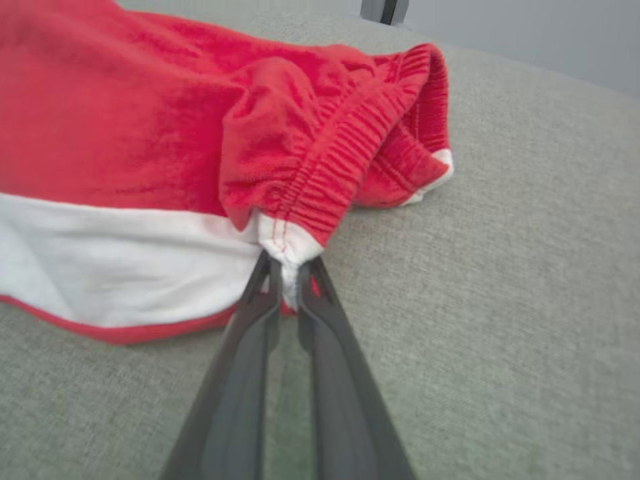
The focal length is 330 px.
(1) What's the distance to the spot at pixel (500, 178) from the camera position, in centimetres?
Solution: 16.4 centimetres
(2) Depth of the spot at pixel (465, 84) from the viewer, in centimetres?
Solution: 21.4 centimetres
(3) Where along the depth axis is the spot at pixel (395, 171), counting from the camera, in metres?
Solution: 0.132 metres
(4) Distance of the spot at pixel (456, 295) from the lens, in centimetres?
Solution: 12.5 centimetres
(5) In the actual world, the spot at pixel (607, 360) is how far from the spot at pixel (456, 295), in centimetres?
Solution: 5.7 centimetres
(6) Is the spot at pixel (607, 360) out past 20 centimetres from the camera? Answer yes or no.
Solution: No
